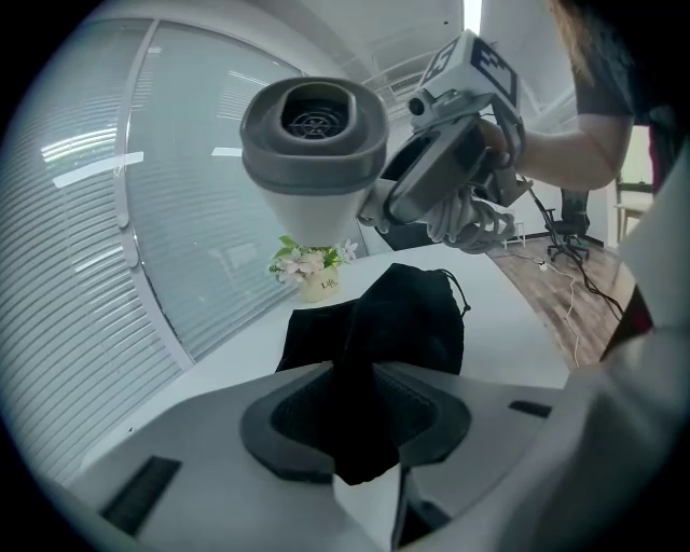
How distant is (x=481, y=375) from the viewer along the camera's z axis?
0.116 m

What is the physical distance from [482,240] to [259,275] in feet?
1.839

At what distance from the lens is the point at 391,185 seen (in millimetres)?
123

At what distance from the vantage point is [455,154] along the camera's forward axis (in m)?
0.095

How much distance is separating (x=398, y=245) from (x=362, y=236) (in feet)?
0.837

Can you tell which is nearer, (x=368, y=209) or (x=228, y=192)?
(x=368, y=209)

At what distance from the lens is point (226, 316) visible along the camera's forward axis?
39.3 cm

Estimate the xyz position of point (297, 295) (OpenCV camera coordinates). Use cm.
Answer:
(-17.4, 6.3, 55.5)

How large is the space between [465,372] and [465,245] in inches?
4.92

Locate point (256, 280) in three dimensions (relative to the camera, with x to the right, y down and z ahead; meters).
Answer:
(-0.293, 0.009, 0.487)

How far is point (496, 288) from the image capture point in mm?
225

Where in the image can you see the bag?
(405,318)

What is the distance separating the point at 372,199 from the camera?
0.393 ft

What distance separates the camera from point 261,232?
517 mm

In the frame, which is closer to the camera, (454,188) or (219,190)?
(454,188)

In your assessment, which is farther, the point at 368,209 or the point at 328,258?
the point at 328,258

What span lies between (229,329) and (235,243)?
0.850 ft

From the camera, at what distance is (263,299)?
502 millimetres

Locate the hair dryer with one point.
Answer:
(314, 150)
